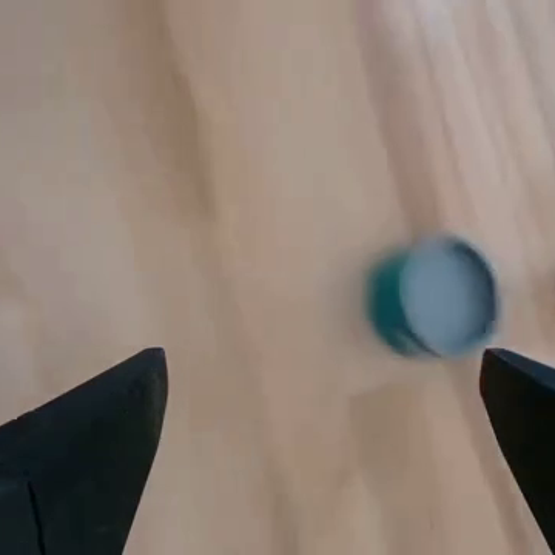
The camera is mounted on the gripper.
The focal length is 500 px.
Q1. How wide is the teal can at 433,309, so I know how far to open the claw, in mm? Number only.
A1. 68

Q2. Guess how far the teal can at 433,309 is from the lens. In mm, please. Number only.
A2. 253

